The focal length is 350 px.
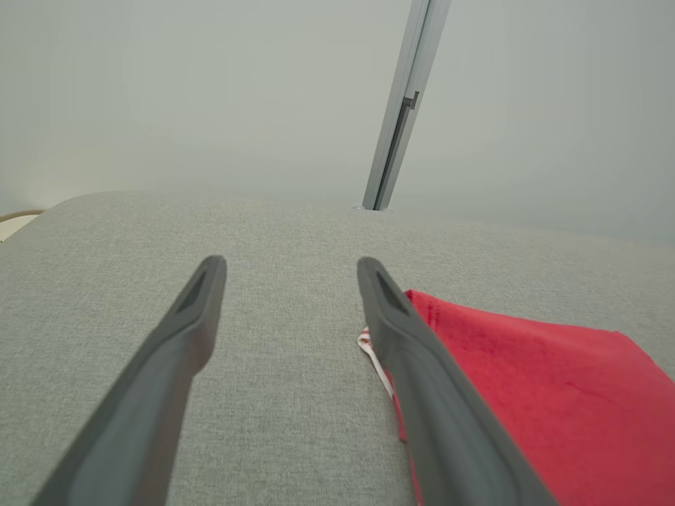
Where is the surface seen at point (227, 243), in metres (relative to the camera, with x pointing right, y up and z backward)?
(-0.119, 0.010, -0.363)

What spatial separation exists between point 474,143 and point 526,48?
19.6cm

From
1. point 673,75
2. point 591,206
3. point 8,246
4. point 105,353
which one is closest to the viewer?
point 105,353

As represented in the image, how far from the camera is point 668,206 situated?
0.899 metres

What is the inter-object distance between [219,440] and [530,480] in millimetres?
188

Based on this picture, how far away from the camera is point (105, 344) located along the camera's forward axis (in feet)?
0.761

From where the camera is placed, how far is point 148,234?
0.358 metres

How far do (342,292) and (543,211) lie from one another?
2.488 feet

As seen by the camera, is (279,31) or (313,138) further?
(313,138)

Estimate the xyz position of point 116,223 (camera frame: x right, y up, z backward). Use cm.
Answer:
(-25.3, 3.3, -36.9)

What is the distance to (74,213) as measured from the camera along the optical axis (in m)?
0.387

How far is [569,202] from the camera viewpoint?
2.866 ft

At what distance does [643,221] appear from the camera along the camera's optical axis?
3.019 ft

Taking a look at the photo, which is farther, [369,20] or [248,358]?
[369,20]

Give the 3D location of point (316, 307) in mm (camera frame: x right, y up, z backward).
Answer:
(-18, -47, -300)

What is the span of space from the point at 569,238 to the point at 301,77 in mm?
540

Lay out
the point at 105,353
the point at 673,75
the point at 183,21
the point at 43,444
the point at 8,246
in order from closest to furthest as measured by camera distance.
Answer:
the point at 43,444 → the point at 105,353 → the point at 8,246 → the point at 183,21 → the point at 673,75

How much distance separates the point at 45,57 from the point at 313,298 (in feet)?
2.434

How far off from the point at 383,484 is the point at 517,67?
0.779 m

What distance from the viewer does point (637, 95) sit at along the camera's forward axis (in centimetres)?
74.8

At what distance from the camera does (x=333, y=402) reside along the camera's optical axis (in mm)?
230

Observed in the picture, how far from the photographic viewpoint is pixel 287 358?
0.251 metres

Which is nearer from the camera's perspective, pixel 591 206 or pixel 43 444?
pixel 43 444
